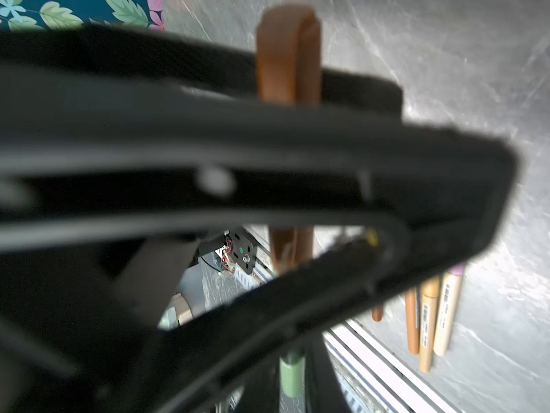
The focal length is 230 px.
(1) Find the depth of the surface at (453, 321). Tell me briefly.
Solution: From where the picture was taken, the surface at (453, 321) is about 7.5 in away.
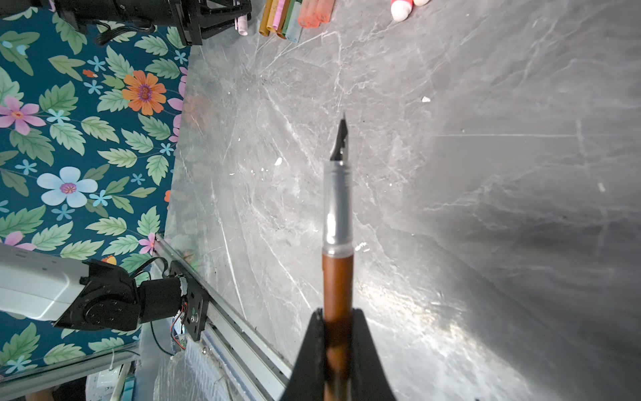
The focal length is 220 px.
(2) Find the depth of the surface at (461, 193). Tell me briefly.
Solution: From where the picture was taken, the surface at (461, 193) is about 5.5 in away.
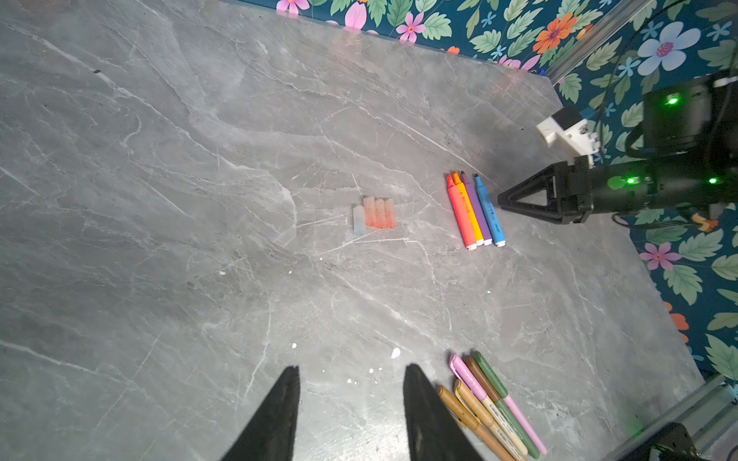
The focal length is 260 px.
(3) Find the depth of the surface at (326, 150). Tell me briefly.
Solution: From where the picture was taken, the surface at (326, 150) is about 14.6 in away.
